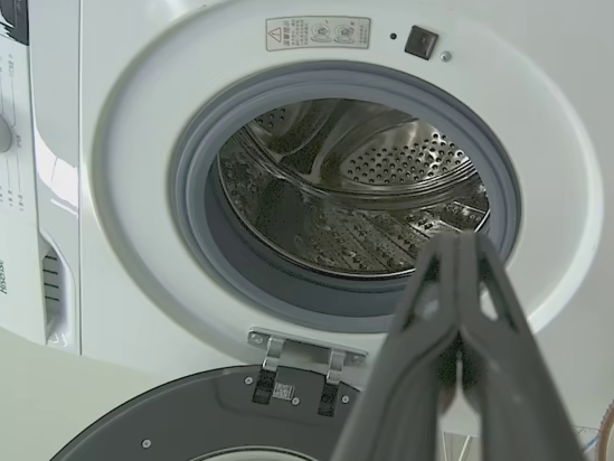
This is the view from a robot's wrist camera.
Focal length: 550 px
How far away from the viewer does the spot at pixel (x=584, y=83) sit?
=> 40.3 centimetres
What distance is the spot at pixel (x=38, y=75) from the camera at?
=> 50.1 centimetres
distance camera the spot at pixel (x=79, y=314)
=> 69.2 centimetres
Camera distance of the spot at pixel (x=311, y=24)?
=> 43.7 centimetres
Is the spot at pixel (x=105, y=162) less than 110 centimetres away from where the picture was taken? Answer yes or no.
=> Yes
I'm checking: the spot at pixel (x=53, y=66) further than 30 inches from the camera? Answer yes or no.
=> No
